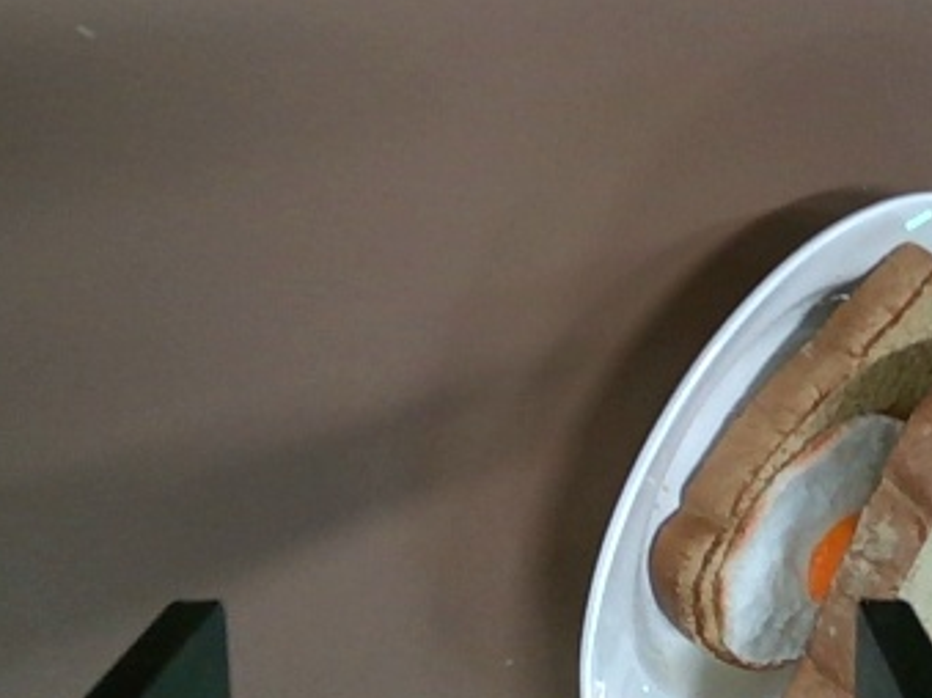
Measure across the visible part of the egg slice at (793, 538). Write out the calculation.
Real size ≈ 8.3 cm
Endpoints: (741, 657), (846, 421)
Size in pixels = √((846 - 741)² + (657 - 421)²) = 258 px
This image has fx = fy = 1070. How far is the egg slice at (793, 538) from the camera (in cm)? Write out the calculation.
Depth = focal length · real size / size in pixels = 1070 · 8.3 / 258 = 34.4 cm
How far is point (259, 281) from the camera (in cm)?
22.4
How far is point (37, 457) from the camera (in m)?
0.204
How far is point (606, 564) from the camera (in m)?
0.271
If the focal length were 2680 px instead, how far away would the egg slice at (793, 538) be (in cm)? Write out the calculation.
Depth = focal length · real size / size in pixels = 2680 · 8.3 / 258 = 86.2 cm
